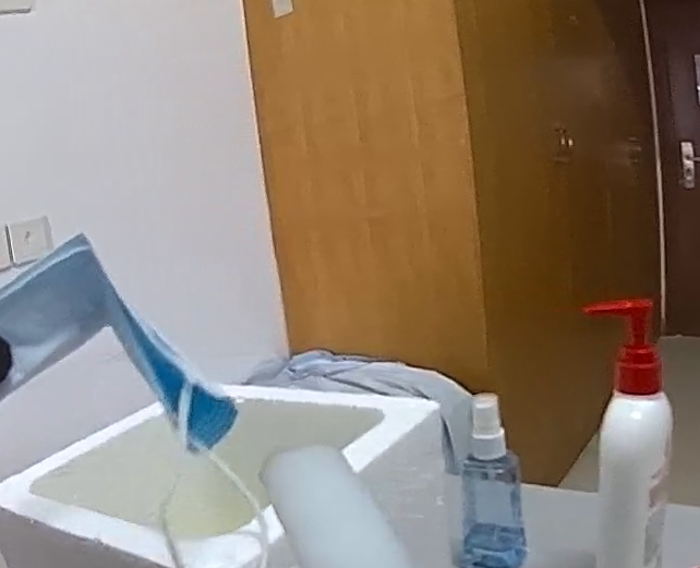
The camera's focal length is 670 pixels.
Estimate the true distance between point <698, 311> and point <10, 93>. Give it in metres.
About 3.52 meters, straight-line.
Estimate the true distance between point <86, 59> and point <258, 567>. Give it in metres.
About 1.36 meters, straight-line.
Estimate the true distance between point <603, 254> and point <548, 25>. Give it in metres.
About 0.93 meters, straight-line.
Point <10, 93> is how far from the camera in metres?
The camera is 1.17 meters from point <10, 93>.
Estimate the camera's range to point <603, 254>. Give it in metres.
It's about 2.43 meters away.
